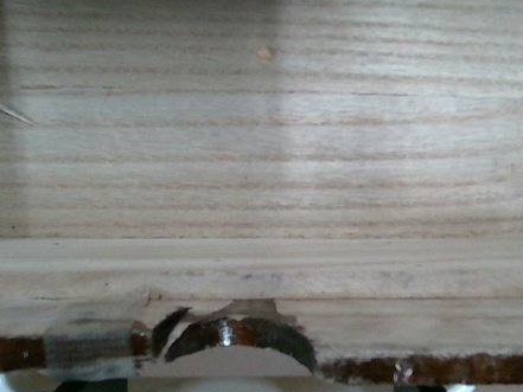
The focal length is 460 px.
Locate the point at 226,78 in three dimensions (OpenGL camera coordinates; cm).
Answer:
(-1.3, 4.5, -17.7)

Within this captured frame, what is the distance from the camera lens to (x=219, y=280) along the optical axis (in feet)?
0.430

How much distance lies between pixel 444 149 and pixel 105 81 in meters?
0.135

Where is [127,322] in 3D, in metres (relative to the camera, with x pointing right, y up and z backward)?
(-0.030, -0.028, -0.104)

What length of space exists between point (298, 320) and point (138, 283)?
4.8 centimetres

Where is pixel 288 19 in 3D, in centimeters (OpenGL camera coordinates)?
(1.0, 6.7, -17.3)

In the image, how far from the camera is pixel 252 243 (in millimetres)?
177

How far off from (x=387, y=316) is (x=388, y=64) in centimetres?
10.5

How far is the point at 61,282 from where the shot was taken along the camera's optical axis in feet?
0.433

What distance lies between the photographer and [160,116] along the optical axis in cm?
18.0

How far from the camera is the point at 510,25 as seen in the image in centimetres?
17.2

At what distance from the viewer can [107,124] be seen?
0.180 meters

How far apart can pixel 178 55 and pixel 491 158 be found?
0.429 feet

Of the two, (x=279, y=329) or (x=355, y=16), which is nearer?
(x=279, y=329)

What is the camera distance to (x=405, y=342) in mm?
98

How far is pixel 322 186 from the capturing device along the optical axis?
184 mm

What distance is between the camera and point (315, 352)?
0.095 metres

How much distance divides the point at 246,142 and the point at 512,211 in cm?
11.4

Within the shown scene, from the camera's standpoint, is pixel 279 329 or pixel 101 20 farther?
pixel 101 20

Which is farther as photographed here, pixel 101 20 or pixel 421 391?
pixel 101 20

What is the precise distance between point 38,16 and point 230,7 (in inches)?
2.80
